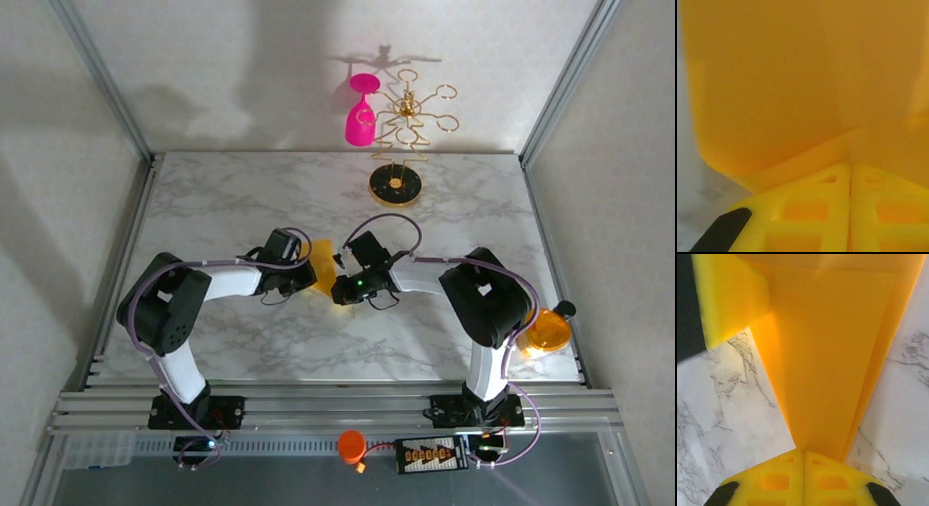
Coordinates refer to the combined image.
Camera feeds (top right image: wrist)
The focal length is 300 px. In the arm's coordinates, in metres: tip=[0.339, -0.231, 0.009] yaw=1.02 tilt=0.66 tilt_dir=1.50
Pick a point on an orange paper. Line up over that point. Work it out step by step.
Orange paper: at (833, 40)
Spot straight below the gripper: (850, 178)
Gap right in the picture: about -0.007 m
Gap up in the picture: about 0.044 m
Picture right, in the arm's axes = (cos(yaw), sin(yaw)) = (cos(1.02), sin(1.02)) = (0.523, 0.852)
Picture up, in the arm's axes = (-sin(yaw), cos(yaw)) = (-0.852, 0.523)
Move = gap right * picture right + gap up * picture up = -0.007 * (0.523, 0.852) + 0.044 * (-0.852, 0.523) = (-0.041, 0.017) m
New position = tip + move = (0.339, -0.231) + (-0.041, 0.017) = (0.298, -0.214) m
Distance to move = sqrt((-0.041)^2 + 0.017^2) = 0.044 m
Lined up before the move (within 0.02 m)? 0.044 >= 0.02, so no
